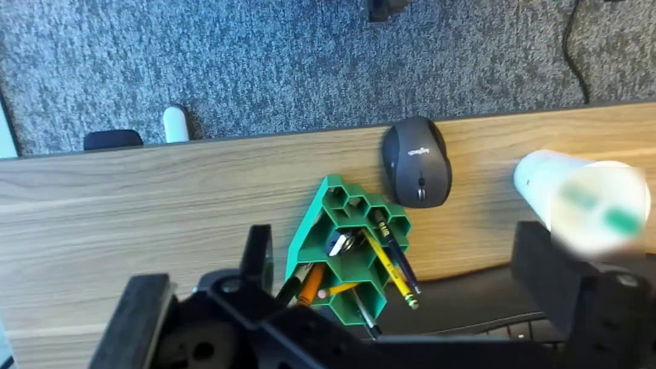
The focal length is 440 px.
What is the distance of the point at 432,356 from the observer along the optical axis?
0.299 feet

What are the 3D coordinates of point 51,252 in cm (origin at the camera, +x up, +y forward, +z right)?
(-8.4, 53.6, -34.2)

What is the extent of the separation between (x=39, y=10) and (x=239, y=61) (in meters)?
0.53

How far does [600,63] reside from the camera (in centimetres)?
118.8

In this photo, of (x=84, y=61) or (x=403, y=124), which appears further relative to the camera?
(x=84, y=61)

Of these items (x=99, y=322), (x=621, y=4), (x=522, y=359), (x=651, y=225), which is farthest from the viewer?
(x=621, y=4)

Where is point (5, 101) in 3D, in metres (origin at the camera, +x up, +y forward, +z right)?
(0.229, 1.207, -0.894)

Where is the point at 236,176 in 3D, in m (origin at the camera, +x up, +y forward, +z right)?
(0.009, 0.509, -0.106)

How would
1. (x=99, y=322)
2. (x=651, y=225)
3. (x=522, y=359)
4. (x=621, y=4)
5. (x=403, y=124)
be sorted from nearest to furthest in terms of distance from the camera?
(x=522, y=359)
(x=403, y=124)
(x=651, y=225)
(x=99, y=322)
(x=621, y=4)

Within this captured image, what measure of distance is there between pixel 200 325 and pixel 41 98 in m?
1.37

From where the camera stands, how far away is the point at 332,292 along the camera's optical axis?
438 millimetres

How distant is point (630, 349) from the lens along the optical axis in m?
0.09

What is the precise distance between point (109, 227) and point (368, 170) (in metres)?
0.32

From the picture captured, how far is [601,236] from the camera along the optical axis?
1.384ft

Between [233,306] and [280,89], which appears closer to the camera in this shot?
[233,306]

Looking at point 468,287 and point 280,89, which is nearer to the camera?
point 468,287

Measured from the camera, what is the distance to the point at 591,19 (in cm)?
114.9

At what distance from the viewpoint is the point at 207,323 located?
109 millimetres

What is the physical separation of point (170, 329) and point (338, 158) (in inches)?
16.03

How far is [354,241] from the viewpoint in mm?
482

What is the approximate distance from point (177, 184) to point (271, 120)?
0.74 metres

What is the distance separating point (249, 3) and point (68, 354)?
0.90 meters

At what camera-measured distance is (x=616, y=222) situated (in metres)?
0.41
